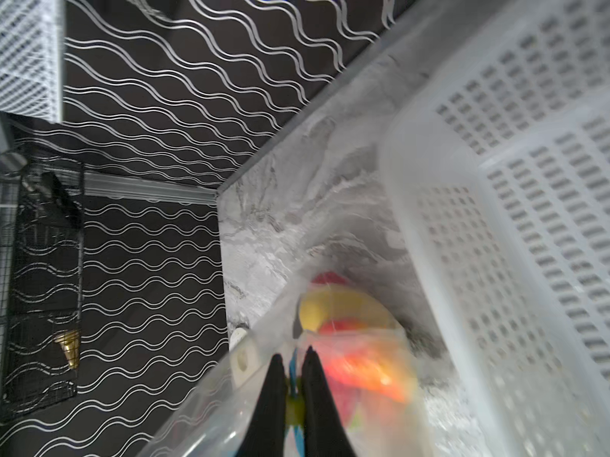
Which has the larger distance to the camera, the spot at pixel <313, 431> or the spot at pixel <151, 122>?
the spot at pixel <151, 122>
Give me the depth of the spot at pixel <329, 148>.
38.6 cm
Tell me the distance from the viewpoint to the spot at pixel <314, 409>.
6.9 cm
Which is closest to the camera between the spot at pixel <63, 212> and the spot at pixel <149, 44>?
the spot at pixel <149, 44>
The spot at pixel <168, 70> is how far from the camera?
35.3 cm
